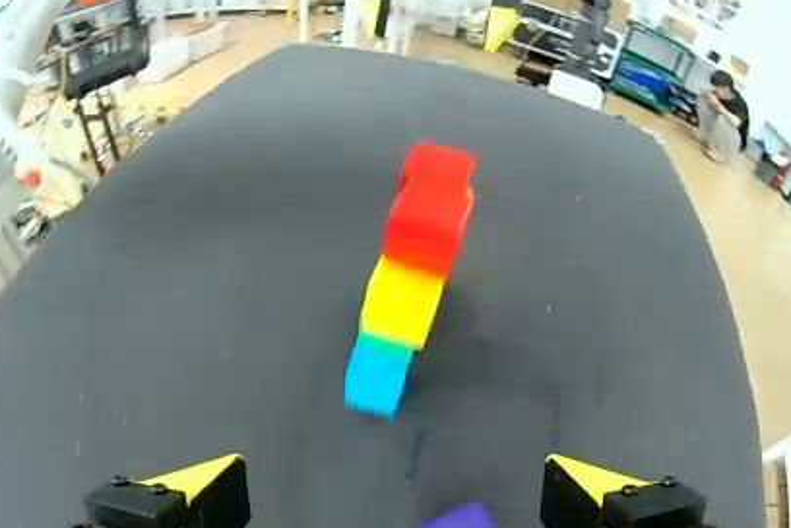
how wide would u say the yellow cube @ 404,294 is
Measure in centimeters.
3.1
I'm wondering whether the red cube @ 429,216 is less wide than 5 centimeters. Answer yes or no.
Yes.
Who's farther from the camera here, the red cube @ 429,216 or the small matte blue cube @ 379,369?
small matte blue cube
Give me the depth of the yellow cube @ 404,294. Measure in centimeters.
17.4
